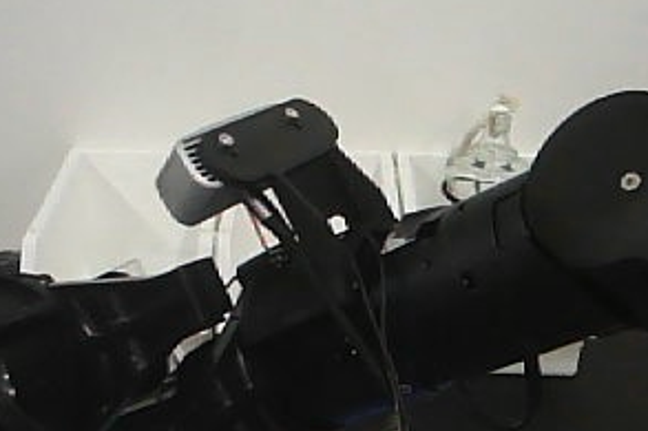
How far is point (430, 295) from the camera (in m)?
0.35
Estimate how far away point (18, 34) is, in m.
1.00
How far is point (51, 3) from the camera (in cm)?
99.3
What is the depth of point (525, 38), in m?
1.00
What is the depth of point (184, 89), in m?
1.03
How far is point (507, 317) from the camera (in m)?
0.33
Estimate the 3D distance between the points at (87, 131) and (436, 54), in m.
0.34
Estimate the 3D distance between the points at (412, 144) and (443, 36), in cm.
10.9
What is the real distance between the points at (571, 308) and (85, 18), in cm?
75.6
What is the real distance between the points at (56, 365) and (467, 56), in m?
0.71
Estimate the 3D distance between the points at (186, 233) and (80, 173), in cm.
12.0
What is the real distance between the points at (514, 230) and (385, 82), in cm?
70.6
